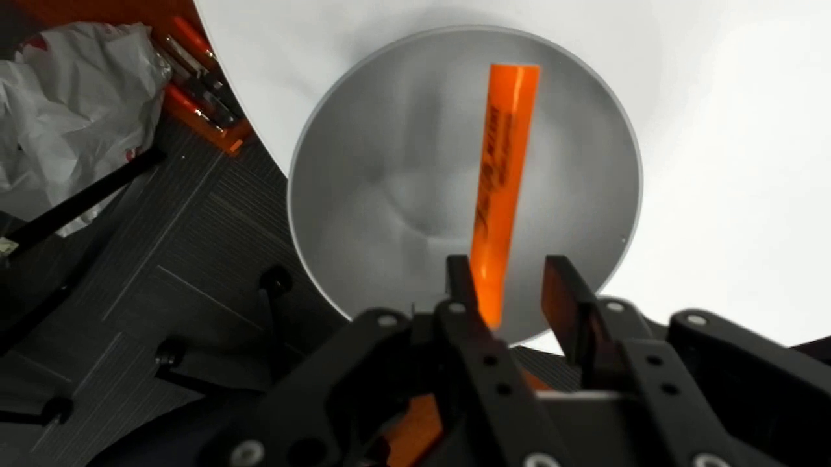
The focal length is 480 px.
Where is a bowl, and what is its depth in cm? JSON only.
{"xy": [396, 162], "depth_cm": 28.4}
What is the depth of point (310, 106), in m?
0.273
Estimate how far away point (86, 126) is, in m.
0.797
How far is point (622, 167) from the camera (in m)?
0.234
